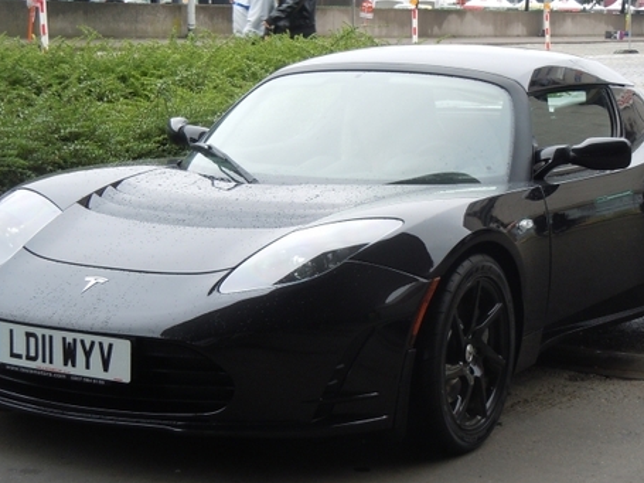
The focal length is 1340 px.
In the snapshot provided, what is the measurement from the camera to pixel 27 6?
109 ft

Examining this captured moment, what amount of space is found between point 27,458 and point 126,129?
10.7 feet

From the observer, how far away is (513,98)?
16.7 feet

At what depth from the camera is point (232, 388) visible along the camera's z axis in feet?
12.7

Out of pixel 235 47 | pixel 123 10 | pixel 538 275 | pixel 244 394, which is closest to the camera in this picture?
pixel 244 394

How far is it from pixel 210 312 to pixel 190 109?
3869mm

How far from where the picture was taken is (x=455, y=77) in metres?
5.20

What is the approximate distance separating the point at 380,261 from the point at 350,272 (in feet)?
0.36

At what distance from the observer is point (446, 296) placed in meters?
4.12

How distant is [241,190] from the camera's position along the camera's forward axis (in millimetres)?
4641

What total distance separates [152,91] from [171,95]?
1.55 ft

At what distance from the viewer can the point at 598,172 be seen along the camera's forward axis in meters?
5.21

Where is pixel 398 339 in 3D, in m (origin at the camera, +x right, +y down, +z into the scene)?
(0.23, 0.29, 3.96)

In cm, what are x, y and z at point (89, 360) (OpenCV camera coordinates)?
(-67, 34, 391)

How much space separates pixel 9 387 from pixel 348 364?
1071 millimetres

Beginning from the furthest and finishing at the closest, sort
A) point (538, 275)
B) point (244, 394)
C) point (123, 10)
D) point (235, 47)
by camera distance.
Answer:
point (123, 10), point (235, 47), point (538, 275), point (244, 394)

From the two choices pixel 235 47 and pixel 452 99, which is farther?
pixel 235 47

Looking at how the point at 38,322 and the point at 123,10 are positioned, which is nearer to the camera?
the point at 38,322

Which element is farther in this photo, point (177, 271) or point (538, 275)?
point (538, 275)

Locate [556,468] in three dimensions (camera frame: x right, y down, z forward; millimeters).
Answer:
(742, 715, 4224)

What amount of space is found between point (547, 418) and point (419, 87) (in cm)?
136

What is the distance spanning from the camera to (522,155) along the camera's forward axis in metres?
4.88

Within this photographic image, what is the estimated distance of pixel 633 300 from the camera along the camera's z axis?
217 inches
